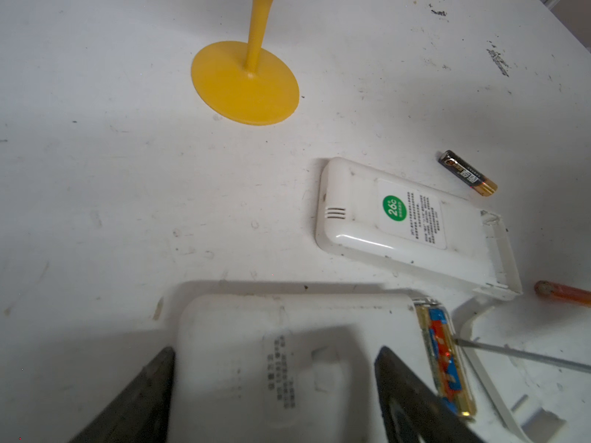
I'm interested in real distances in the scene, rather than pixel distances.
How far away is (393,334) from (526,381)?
0.10 meters

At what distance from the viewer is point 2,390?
0.251 feet

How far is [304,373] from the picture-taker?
0.09m

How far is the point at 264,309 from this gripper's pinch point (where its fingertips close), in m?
0.02

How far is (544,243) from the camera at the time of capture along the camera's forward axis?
0.667 feet

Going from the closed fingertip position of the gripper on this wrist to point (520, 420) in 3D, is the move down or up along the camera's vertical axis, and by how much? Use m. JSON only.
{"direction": "down", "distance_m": 0.045}

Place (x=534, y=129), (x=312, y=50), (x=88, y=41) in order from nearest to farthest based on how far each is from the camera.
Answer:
(x=88, y=41)
(x=312, y=50)
(x=534, y=129)

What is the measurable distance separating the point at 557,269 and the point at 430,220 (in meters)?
0.13

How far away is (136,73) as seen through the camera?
5.58 inches

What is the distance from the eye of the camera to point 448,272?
0.14 meters

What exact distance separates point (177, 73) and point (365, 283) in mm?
166

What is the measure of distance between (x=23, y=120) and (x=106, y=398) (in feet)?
0.42

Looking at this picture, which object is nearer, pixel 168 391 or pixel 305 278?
pixel 168 391

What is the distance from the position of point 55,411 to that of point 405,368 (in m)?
0.12

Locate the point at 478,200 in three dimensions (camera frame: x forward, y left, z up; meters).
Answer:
(0.199, -0.136, 0.015)

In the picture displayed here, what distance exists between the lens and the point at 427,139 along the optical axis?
0.21 meters

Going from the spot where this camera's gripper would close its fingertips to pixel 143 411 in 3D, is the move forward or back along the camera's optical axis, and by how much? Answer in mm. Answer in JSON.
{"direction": "back", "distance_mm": 26}

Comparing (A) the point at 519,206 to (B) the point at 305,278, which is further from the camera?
(A) the point at 519,206

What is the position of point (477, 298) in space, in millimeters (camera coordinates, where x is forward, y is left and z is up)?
(160, -108, -43)

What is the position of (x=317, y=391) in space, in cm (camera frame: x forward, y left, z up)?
(9.3, -0.7, -5.8)

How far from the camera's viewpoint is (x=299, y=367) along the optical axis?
94 mm

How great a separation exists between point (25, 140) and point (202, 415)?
0.14 meters

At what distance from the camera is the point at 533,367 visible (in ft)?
0.51

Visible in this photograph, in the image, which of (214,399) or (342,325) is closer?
(214,399)

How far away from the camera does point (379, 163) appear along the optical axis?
180mm

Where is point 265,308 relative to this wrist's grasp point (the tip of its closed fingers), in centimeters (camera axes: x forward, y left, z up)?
(0.4, 0.3, 1.7)

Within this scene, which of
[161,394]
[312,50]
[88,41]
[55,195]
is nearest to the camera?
[161,394]
